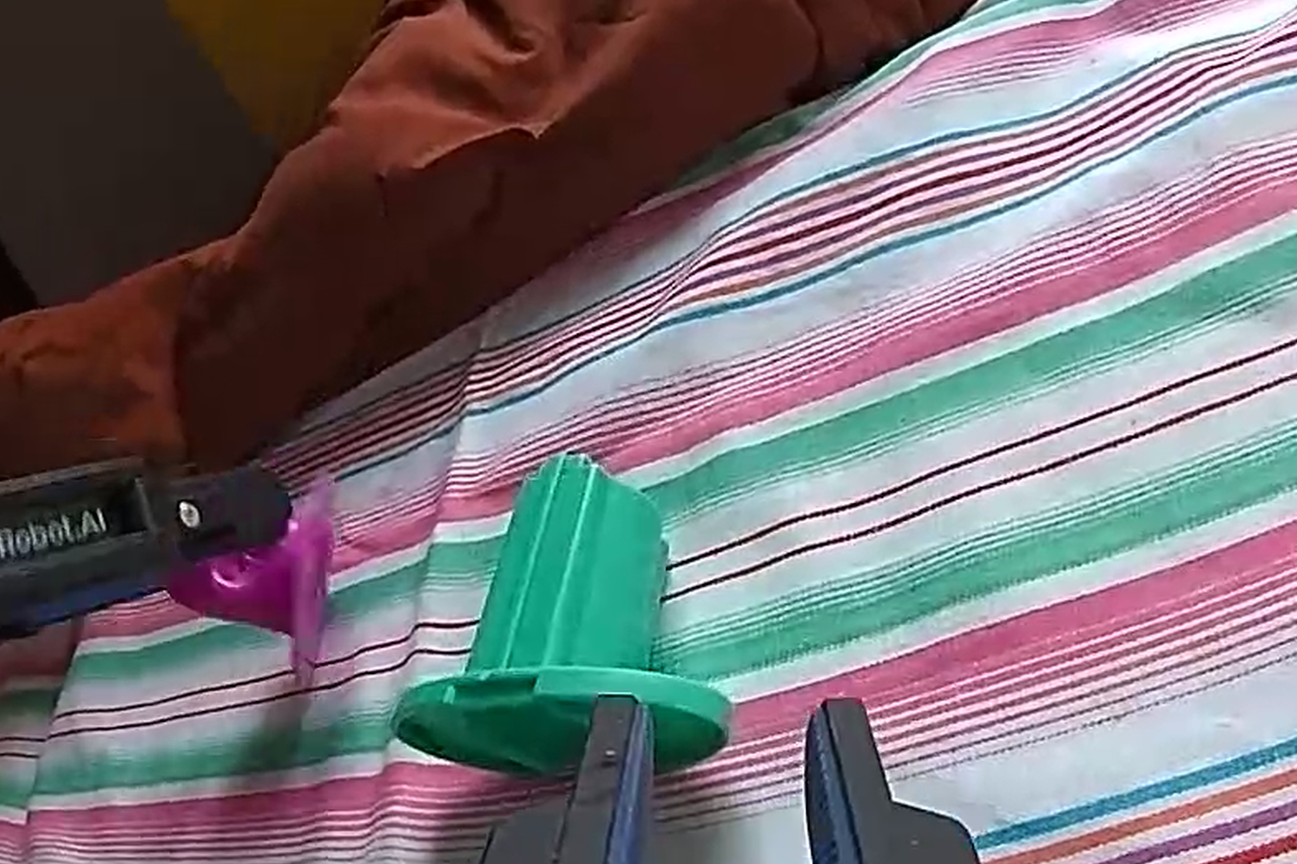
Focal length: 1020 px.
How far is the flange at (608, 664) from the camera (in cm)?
19.9
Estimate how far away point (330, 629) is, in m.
0.271
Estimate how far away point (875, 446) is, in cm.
21.7
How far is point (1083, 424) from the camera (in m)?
0.193
